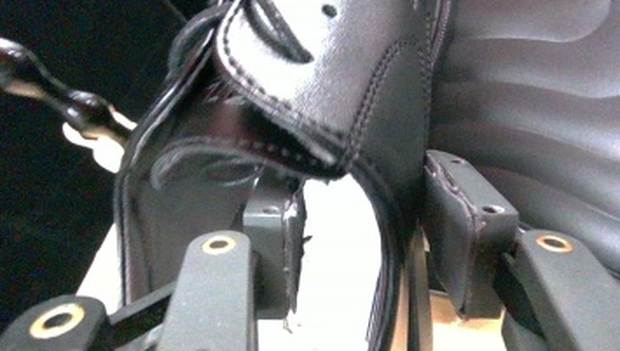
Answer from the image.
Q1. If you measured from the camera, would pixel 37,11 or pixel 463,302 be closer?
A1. It looks like pixel 463,302 is nearer.

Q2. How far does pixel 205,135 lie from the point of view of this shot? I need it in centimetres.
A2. Its depth is about 8 cm.

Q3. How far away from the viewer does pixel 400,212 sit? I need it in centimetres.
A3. Close to 8 cm.

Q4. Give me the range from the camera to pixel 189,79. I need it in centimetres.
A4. Somewhere near 9 cm.

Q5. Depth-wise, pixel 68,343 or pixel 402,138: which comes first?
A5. Pixel 68,343 is closer.

